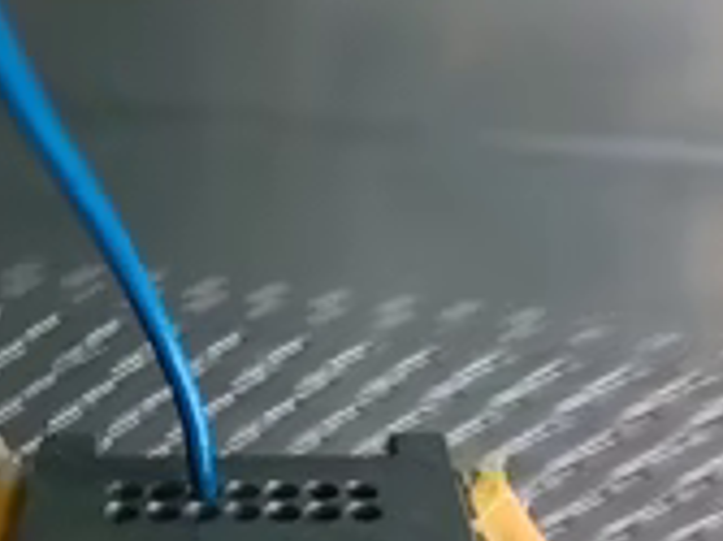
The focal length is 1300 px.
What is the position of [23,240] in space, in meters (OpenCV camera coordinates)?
(-0.107, -0.010, 0.405)

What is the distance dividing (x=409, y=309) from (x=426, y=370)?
0.067 feet

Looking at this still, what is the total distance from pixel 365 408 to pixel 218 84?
0.11m

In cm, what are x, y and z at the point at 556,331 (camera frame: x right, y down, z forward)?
(5.9, 1.9, 40.6)

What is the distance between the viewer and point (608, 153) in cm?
39.1

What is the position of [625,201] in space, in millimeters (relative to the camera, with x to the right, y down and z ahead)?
(77, -20, 395)

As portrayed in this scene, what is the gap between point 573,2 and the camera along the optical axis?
38.0 cm

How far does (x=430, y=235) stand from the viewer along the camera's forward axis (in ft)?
1.31

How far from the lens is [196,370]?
0.41 meters

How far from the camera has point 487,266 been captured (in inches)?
15.80

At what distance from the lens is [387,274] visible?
15.88 inches

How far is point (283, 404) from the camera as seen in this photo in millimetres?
416

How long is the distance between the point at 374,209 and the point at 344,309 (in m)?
0.03

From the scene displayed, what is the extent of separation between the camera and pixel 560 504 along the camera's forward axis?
0.42m

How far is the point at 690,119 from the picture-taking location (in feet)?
1.27

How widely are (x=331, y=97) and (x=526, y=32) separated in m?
0.06

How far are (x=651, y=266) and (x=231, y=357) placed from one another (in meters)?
0.13

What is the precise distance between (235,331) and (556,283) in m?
0.10
